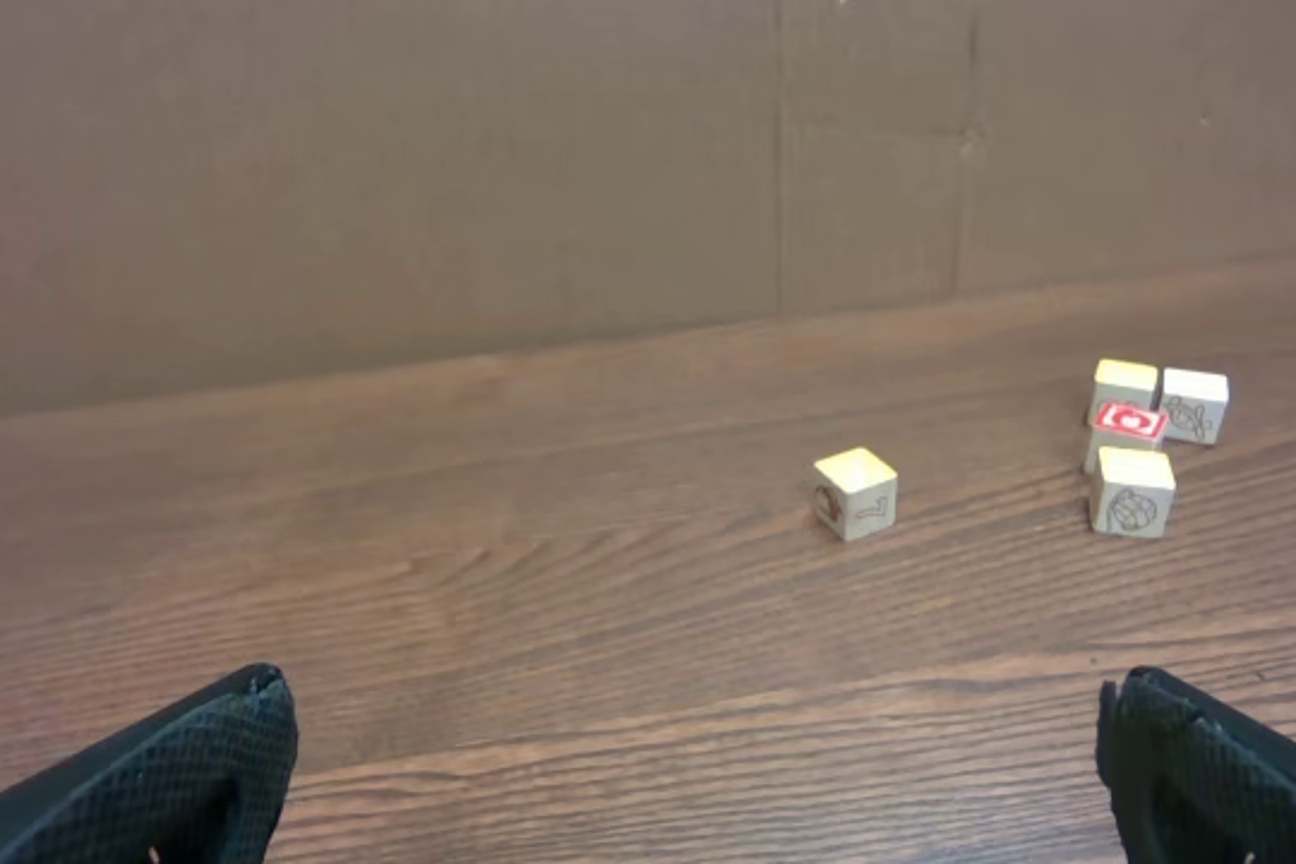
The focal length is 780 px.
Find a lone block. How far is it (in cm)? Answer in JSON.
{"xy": [853, 495], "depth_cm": 36.7}
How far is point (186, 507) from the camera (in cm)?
45.4
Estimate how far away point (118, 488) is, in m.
0.480
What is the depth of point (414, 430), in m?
0.514
